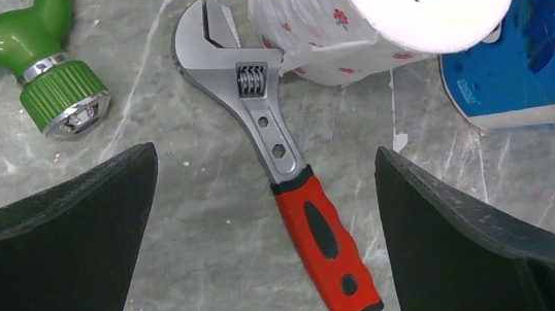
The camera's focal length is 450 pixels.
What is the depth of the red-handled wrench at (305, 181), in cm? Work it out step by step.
Actual size ≈ 23.1 cm
Endpoints: (194, 3), (383, 307)
Apparent size = √((383 − 194)² + (307 − 3)²) = 358 px
Distance from the camera = focal length × actual size ÷ apparent size = 450 × 23.1 ÷ 358 = 29.0 cm
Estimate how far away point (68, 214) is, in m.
0.087
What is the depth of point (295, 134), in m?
0.298
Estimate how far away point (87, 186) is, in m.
0.102
